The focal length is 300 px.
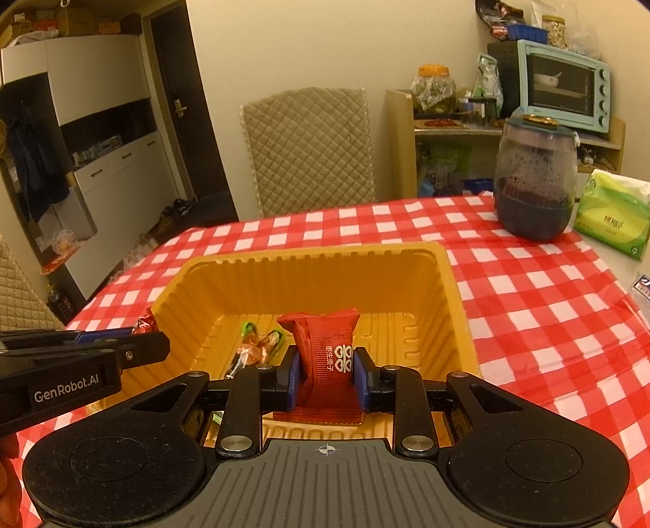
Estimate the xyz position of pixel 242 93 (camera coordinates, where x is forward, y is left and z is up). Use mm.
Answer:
(1105, 339, 705)

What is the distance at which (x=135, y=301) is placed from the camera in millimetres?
388

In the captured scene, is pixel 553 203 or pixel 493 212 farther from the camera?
pixel 493 212

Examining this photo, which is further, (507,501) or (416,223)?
(416,223)

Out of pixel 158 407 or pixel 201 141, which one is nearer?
pixel 158 407

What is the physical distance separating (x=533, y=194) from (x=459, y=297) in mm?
235

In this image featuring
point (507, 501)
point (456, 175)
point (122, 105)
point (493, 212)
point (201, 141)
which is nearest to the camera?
point (507, 501)

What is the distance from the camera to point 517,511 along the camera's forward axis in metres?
0.031

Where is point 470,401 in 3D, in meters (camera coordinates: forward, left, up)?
(0.069, -0.039, -0.036)

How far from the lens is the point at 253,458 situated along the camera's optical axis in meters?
0.050

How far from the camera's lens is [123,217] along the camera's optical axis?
2.082 metres

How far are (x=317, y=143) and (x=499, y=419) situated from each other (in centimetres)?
104.4

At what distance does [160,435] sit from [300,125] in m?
1.050

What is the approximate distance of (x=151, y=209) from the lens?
2.444 m

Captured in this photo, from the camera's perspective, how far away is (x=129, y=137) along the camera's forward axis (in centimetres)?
225.2

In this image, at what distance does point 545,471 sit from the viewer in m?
0.038

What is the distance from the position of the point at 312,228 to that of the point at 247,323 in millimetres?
225

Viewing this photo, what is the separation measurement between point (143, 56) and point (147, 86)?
0.338m

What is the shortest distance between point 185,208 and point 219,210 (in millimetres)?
378

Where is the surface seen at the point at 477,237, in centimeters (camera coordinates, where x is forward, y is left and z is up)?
(38.6, -20.9, 3.8)

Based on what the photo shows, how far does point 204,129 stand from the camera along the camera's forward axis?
2664 millimetres

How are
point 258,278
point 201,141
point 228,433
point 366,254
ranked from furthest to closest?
point 201,141, point 258,278, point 366,254, point 228,433

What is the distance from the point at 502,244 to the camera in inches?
14.41
